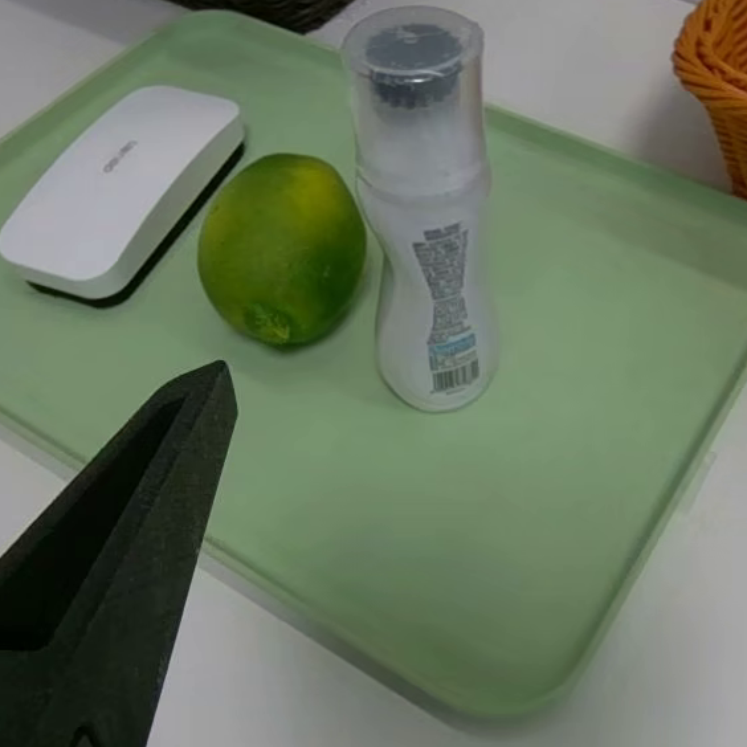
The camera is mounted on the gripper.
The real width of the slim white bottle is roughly 3.7 centimeters.
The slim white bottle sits 23.2 centimeters from the camera.
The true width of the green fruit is 6.4 centimeters.
